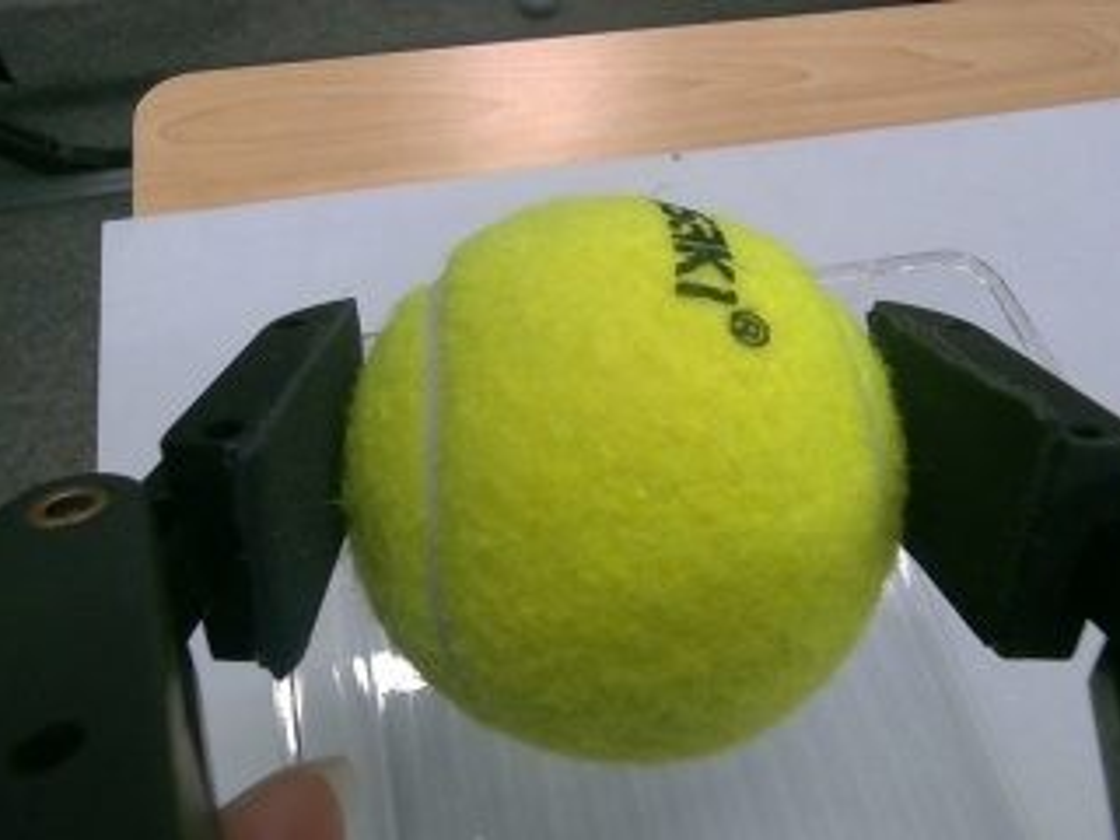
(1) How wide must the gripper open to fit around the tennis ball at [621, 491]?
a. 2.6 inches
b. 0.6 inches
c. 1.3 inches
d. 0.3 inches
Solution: a
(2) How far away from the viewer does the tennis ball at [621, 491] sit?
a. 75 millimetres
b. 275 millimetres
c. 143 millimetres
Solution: a
